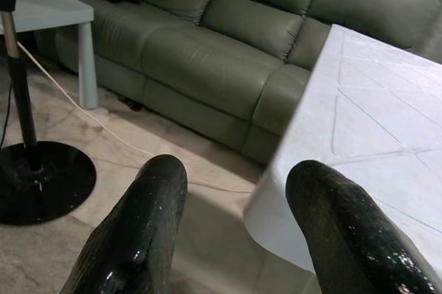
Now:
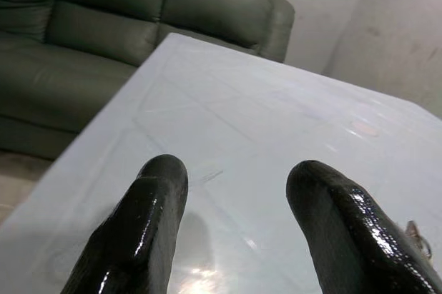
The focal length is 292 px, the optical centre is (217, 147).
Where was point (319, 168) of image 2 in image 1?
on the gripper
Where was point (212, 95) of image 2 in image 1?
[393, 85]
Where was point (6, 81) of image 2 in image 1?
[171, 53]
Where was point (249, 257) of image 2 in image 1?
out of view
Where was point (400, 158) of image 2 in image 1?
out of view
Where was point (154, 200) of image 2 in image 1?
on the gripper
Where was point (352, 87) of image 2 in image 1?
out of view
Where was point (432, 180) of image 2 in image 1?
out of view
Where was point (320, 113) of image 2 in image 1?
out of view
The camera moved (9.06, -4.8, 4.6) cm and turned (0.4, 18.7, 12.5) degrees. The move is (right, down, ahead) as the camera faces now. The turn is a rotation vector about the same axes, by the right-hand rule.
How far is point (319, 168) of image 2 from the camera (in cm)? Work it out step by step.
Same point in image 1: it moves with the camera, so can't triangulate
Estimated depth ≈ 9.0 cm
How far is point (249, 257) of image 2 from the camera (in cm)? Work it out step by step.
Same point in image 1: out of view, so can't triangulate
Estimated depth ≈ 18.2 cm
